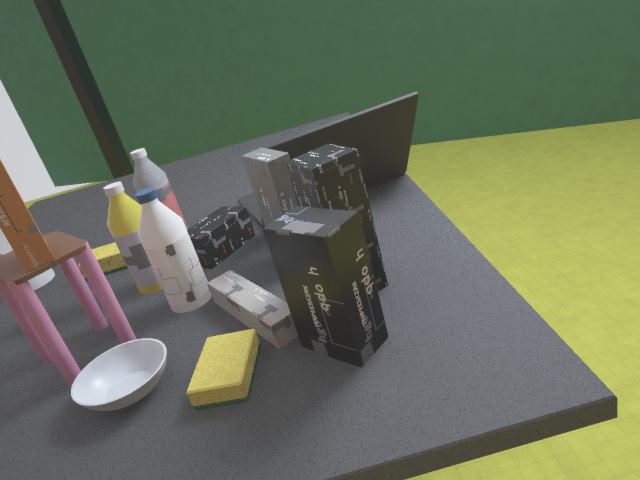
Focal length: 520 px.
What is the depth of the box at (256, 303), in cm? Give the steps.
Physical size ≈ 5.3 cm
Opposite edges: (243, 322), (265, 291)
Size in pixels = sqrt((265 - 243)^2 + (322 - 291)^2) = 38 px
Depth = focal length * physical size / size in pixels = 520 * 5.3 / 38 = 72.5 cm
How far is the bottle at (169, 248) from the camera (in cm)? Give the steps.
Physical size ≈ 20.1 cm
Opposite edges: (143, 190), (196, 308)
Size in pixels = sqrt((196 - 143)^2 + (308 - 190)^2) = 129 px
Depth = focal length * physical size / size in pixels = 520 * 20.1 / 129 = 81.0 cm
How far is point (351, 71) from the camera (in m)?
3.618
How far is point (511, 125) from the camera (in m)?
3.382
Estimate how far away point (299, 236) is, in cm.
54.9
